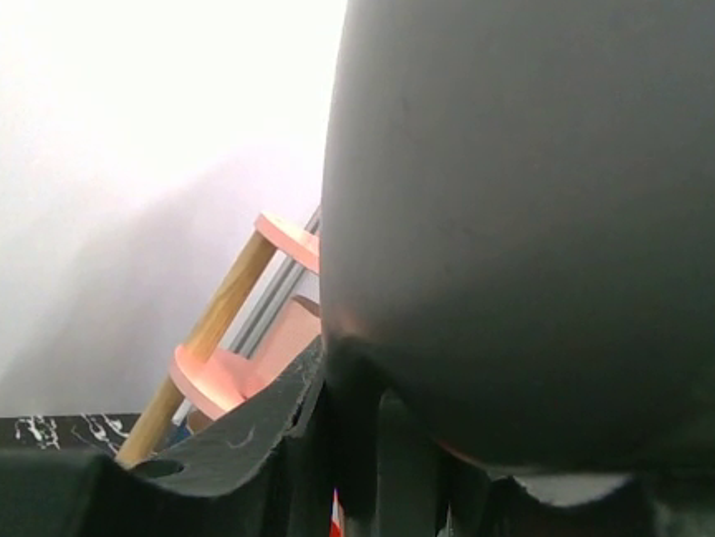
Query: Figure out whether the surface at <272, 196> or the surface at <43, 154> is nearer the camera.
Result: surface at <43, 154>
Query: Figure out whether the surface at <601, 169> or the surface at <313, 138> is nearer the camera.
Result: surface at <601, 169>
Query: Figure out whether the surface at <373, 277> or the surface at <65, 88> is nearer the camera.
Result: surface at <373, 277>
